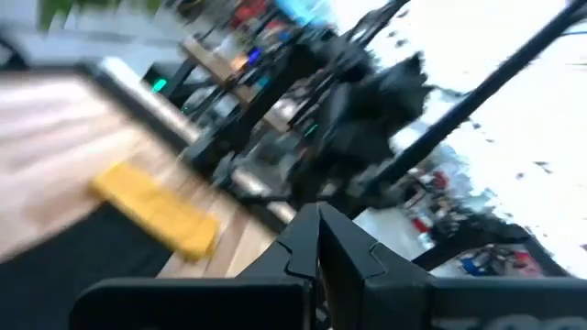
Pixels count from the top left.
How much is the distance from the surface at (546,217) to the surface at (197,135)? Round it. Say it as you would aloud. Five hundred centimetres.
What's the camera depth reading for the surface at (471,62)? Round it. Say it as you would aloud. Three hundred ninety-two centimetres.
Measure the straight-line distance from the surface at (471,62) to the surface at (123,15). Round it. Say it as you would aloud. Four hundred fifty centimetres.
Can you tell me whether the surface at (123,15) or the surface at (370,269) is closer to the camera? The surface at (370,269).
